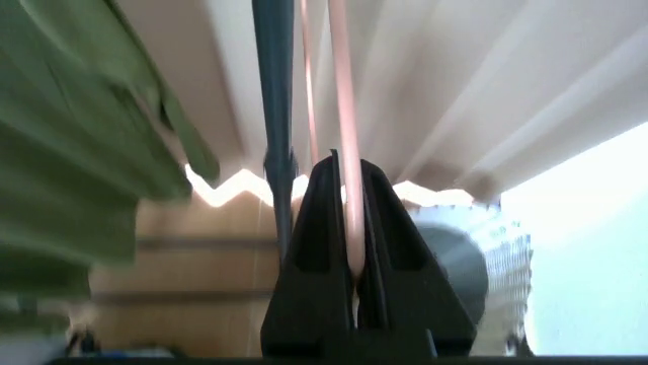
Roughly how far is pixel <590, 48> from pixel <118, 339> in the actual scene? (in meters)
Looks like 1.253 meters.
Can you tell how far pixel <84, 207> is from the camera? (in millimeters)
About 501 millimeters.
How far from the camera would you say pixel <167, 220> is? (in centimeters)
The camera is 97.9 centimeters from pixel <167, 220>.
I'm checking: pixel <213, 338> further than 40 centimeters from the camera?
yes
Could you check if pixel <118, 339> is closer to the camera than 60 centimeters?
no
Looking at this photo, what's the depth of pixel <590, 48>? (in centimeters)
54.5 centimeters, roughly.
